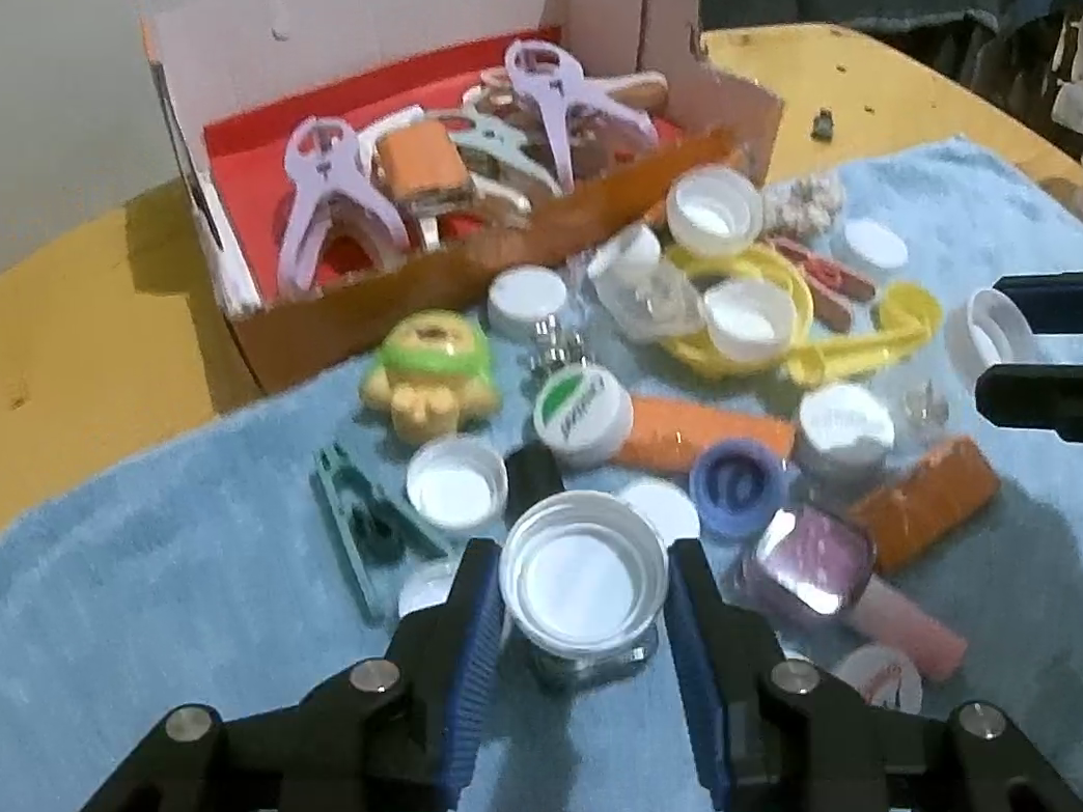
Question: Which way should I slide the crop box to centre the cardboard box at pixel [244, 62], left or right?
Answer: Left

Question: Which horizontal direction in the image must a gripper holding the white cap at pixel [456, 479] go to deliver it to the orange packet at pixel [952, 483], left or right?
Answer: Right

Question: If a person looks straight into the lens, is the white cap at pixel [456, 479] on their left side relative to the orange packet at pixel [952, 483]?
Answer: No

